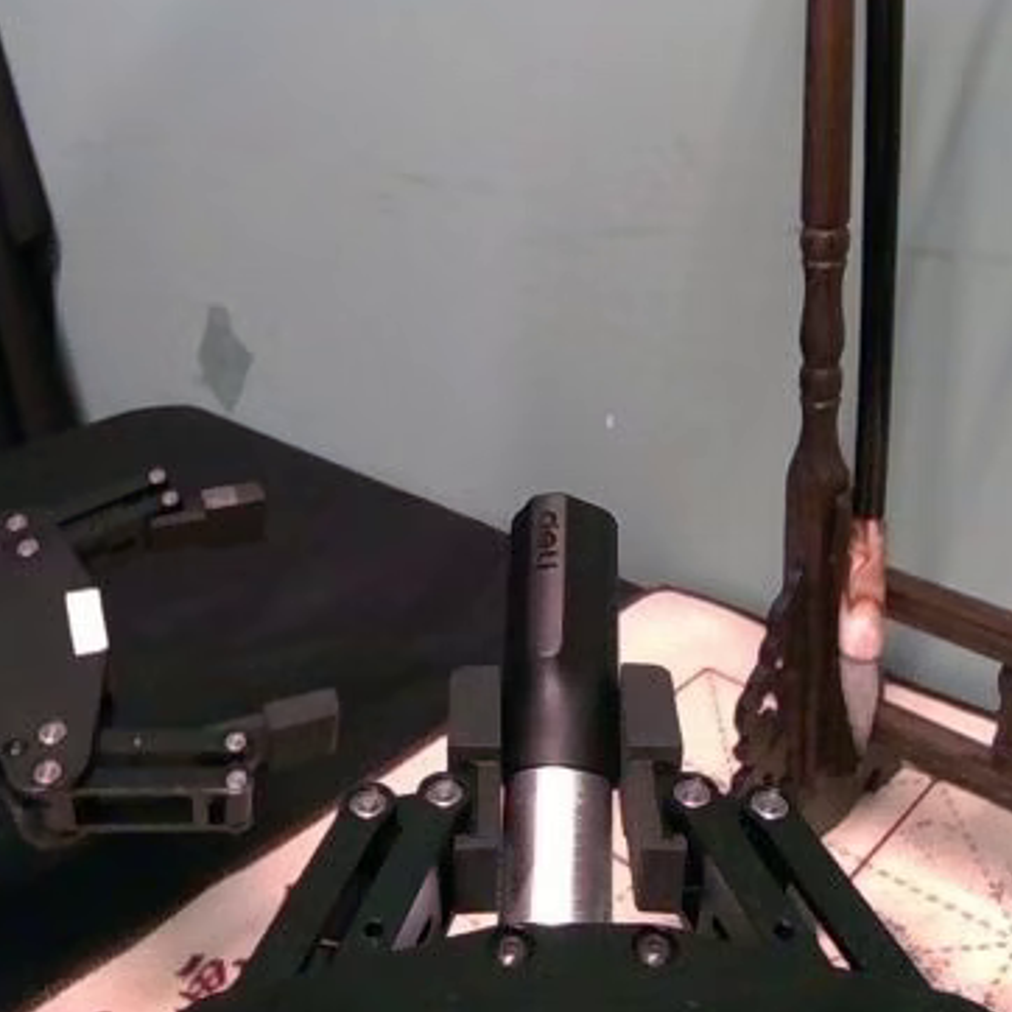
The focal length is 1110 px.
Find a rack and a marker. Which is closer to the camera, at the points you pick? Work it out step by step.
Rack: pixel (828, 294), depth ≈ 29.6 cm
Marker: pixel (560, 714), depth ≈ 15.6 cm
Compare the depths: 15.6 < 29.6
Answer: marker
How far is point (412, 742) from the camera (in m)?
0.426
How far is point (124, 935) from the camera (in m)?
0.348
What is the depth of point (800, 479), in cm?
31.6
